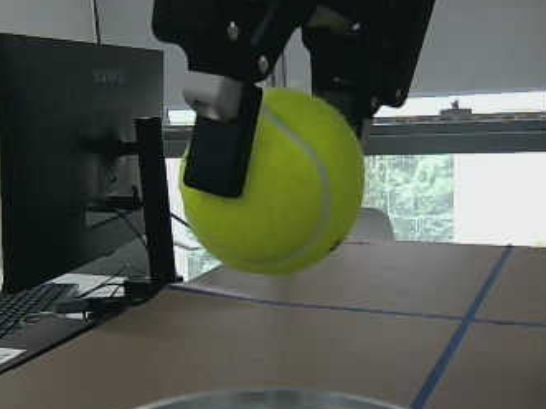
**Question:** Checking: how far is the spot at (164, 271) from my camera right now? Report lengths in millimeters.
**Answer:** 1156 millimeters

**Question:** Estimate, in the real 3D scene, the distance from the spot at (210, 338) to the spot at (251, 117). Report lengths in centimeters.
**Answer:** 59.8 centimeters

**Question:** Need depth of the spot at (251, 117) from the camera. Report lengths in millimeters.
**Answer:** 264 millimeters

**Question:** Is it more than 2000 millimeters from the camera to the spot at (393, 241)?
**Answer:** no

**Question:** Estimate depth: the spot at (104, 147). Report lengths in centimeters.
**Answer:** 113.3 centimeters

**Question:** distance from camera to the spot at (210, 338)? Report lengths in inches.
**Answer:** 32.7 inches

